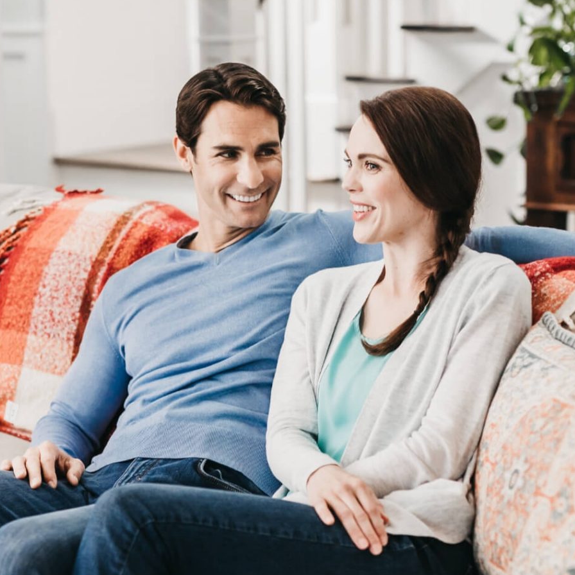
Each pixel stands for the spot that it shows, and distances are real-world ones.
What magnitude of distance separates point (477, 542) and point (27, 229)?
1310 millimetres

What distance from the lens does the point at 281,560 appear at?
128cm

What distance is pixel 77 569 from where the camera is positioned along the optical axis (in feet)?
4.30

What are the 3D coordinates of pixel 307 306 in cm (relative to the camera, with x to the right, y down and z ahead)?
(3, 3, 161)

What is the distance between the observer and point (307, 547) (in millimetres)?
1283

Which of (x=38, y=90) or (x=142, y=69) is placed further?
(x=142, y=69)

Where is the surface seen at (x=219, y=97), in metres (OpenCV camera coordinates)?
(-0.12, -0.33, 1.78)

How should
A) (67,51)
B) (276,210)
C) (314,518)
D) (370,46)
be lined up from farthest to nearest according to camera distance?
(67,51)
(370,46)
(276,210)
(314,518)

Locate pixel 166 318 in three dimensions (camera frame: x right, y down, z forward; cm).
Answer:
(-22, 6, 182)

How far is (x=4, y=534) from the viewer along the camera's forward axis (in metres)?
1.36

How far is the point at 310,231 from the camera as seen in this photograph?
182 centimetres

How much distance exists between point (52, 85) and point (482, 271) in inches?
142

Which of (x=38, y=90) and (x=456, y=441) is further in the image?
(x=38, y=90)

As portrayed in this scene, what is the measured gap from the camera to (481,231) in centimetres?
169

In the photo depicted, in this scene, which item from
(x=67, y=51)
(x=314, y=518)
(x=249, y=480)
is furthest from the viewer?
(x=67, y=51)

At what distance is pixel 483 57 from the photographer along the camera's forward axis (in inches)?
134

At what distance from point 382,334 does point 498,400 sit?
8.6 inches

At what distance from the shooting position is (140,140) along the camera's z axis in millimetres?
5261

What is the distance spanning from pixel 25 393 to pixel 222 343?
1.90 feet

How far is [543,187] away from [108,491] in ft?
7.00

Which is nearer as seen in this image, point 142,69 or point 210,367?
point 210,367

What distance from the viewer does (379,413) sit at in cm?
144

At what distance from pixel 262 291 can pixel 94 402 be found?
1.27ft
